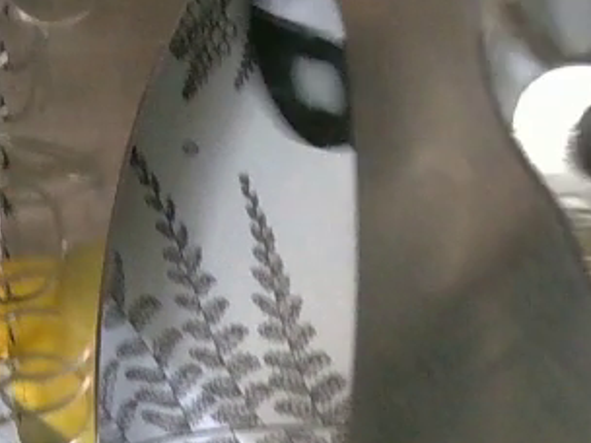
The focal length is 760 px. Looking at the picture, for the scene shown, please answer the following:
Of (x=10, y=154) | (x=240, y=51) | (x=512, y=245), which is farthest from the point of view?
(x=10, y=154)

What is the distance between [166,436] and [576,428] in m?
0.08

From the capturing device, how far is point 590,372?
0.06 meters

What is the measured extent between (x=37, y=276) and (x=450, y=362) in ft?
0.32

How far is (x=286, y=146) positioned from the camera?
0.09 meters

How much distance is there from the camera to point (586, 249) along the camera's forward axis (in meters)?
0.06

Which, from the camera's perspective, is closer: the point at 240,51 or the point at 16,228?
the point at 240,51

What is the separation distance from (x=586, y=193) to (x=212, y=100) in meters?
0.05

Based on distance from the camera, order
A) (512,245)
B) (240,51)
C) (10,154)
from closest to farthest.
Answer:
(512,245) < (240,51) < (10,154)

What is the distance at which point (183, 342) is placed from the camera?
11.5 cm

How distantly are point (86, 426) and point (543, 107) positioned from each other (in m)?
0.12

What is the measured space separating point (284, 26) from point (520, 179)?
0.03 metres

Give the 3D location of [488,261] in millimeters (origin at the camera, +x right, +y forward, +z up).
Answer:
(16, 64, -3)

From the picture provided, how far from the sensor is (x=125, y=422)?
13.8 centimetres

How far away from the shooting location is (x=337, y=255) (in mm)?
85

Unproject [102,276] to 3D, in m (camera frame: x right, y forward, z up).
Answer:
(-0.032, 0.127, -0.009)

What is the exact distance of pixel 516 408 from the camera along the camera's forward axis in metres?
0.06

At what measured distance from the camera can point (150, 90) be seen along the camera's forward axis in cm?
10.2

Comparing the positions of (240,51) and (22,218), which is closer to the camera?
(240,51)

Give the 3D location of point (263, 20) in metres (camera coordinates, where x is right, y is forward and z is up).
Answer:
(-0.003, 0.083, 0.021)

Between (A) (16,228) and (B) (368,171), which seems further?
(A) (16,228)

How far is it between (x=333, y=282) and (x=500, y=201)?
28mm

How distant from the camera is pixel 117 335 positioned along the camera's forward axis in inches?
5.13
